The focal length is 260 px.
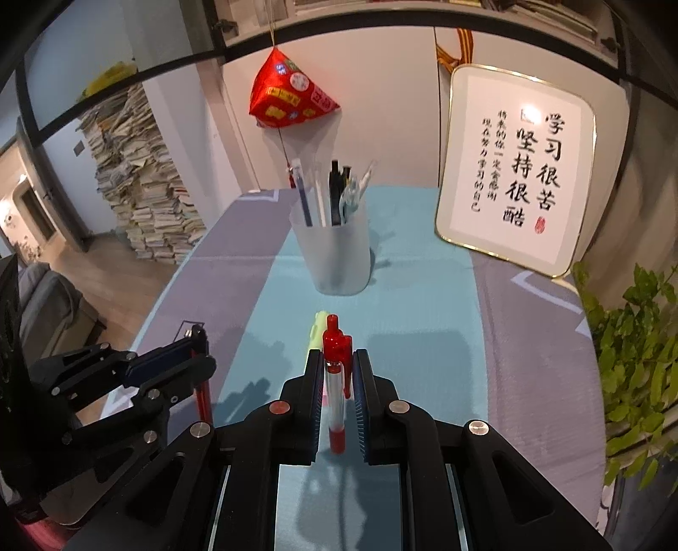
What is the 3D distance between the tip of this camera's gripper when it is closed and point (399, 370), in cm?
11.4

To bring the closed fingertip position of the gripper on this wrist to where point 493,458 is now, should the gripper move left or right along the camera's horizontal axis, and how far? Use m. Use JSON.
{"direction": "right", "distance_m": 0.043}

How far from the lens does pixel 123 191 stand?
95.5cm

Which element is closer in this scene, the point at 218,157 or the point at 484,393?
the point at 484,393

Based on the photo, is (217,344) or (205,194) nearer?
(217,344)

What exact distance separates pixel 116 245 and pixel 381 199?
2.424 meters

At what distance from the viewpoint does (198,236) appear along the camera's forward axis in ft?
3.403

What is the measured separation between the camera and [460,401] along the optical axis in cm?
19.2

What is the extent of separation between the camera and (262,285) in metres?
0.317

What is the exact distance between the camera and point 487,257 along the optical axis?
11.32 inches

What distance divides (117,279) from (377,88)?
75.05 inches

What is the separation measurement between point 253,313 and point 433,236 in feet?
0.812

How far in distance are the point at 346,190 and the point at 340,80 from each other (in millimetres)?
463

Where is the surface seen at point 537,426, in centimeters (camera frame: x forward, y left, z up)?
(15.6, -17.8, -12.1)

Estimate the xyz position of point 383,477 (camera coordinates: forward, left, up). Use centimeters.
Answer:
(16.3, -3.6, -14.6)

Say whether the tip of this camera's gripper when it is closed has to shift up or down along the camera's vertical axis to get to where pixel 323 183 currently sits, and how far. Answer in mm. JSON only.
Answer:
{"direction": "up", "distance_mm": 145}

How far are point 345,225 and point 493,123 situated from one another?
22.6 centimetres

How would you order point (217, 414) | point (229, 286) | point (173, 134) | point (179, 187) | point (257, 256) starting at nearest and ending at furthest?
point (217, 414)
point (229, 286)
point (257, 256)
point (173, 134)
point (179, 187)

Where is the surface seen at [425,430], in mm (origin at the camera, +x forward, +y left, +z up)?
(65, -26, -41)

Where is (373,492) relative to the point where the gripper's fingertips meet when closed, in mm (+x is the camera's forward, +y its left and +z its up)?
(26, -27, -120)

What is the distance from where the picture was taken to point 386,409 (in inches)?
3.02

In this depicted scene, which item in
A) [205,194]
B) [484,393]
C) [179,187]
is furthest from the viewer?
[179,187]

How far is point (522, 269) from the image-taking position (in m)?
0.265

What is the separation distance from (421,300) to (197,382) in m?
0.223

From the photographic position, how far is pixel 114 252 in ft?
5.357

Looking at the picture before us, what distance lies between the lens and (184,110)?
0.491m

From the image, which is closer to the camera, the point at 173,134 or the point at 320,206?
the point at 320,206
